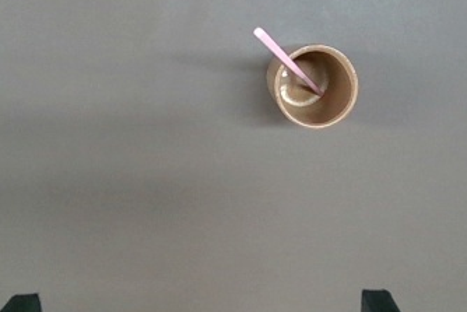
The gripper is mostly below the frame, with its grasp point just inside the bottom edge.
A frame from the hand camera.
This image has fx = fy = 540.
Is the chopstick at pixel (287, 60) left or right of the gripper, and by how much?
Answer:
Right 2.4 in.
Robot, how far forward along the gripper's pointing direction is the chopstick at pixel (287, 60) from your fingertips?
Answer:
14.8 in.
